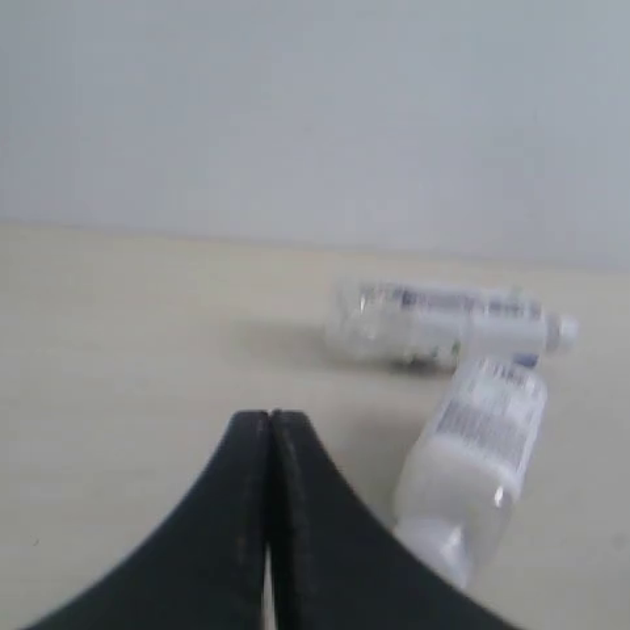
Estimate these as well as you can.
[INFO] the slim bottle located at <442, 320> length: 8.4 inches
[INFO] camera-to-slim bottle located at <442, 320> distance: 19.9 inches
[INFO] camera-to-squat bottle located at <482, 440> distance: 14.3 inches
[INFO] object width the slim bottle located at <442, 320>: 2.6 inches
